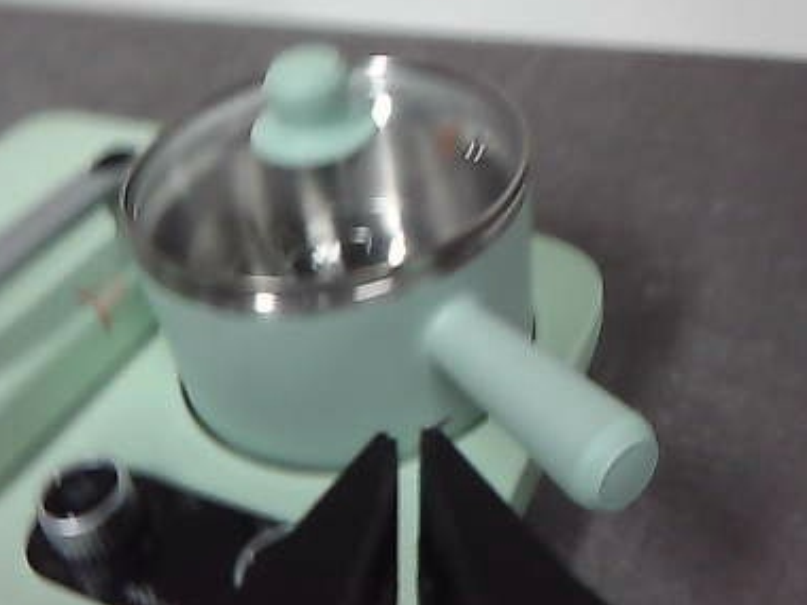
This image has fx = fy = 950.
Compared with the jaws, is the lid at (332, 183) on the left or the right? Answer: left
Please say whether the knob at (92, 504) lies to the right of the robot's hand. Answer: no
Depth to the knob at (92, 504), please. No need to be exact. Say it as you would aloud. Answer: thirty-four centimetres
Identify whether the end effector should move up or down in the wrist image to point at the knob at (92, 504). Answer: down
